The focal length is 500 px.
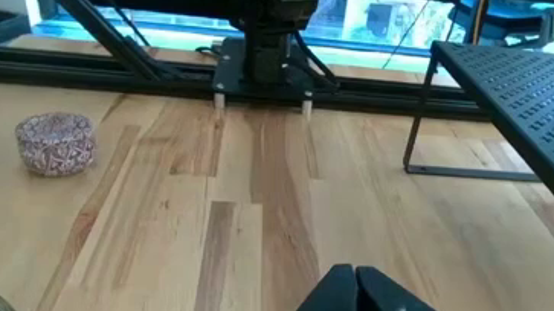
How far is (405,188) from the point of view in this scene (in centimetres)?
48.7

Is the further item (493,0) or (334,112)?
(493,0)

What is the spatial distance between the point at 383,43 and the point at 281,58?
2659 millimetres

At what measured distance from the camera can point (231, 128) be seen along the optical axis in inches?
22.28

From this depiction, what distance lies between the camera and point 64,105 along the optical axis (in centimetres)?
58.1

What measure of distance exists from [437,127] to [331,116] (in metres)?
0.134

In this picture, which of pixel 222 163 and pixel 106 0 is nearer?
pixel 222 163

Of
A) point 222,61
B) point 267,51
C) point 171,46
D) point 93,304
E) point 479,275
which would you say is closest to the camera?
point 93,304

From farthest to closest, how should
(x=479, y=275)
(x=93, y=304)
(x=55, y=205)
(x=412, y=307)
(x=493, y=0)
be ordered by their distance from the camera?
1. (x=493, y=0)
2. (x=55, y=205)
3. (x=479, y=275)
4. (x=93, y=304)
5. (x=412, y=307)

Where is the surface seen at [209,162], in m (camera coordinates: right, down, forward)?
(-0.065, 0.008, 0.500)

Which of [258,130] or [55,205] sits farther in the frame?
[258,130]

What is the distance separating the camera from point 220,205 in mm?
437

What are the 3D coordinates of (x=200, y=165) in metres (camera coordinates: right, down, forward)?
(-0.073, 0.011, 0.492)

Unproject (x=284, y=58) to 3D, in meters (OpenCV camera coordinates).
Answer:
(0.011, -0.118, 0.629)

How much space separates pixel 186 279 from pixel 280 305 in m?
0.069

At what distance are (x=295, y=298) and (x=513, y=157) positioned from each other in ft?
1.170

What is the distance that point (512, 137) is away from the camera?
30.1 centimetres

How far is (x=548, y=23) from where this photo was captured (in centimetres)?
294.4

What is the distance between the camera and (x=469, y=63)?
40.8 centimetres

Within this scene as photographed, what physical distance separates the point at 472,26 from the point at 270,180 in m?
2.371

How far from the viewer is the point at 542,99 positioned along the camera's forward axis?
0.345m

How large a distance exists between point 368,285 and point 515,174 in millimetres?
501

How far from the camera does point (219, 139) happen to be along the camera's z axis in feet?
1.775
